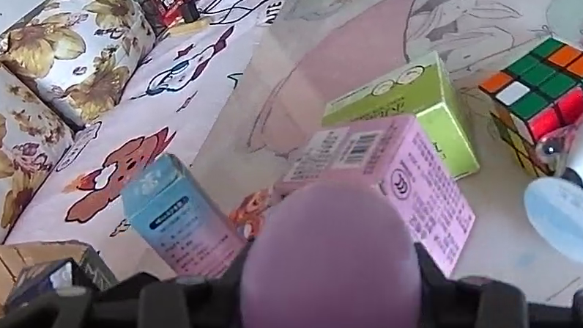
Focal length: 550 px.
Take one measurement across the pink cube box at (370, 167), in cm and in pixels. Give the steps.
True span ≈ 8.3 cm
Edges: (311, 139), (474, 217)
Span in the image = √((474 - 311)² + (217 - 139)²) = 181 px
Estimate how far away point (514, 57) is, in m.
0.344
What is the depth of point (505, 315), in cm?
8.0
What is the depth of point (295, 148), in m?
0.414
